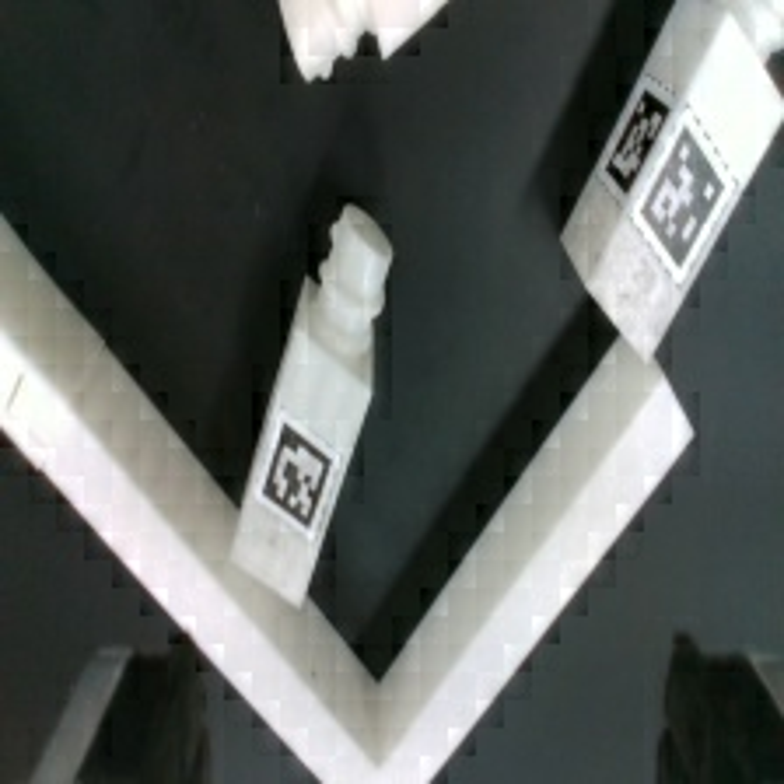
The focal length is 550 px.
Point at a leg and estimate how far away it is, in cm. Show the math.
Pixel: (309, 386)
Edges: (275, 391), (363, 416)
Apparent span = √((363 - 275)² + (416 - 391)²) = 91 px
Physical span ≈ 3.1 cm
Depth = focal length × physical span / apparent span = 550 × 3.1 / 91 = 18.7 cm
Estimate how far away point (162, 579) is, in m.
0.22
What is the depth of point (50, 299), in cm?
20.8
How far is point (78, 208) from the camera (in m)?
0.21
